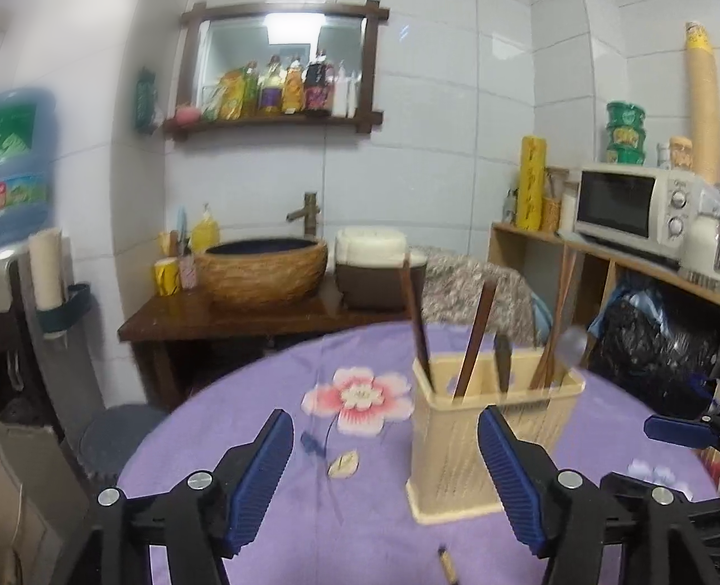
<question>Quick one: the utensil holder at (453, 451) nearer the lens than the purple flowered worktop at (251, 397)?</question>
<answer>yes</answer>
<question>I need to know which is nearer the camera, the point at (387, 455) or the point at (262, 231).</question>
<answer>the point at (387, 455)</answer>
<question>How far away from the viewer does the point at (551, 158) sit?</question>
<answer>1173 mm</answer>
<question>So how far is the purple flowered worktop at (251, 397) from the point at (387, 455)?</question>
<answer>224 mm</answer>
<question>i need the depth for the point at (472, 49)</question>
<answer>1109 mm</answer>
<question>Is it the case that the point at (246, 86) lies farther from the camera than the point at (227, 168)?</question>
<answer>no</answer>
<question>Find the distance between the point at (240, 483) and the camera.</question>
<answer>73 mm</answer>
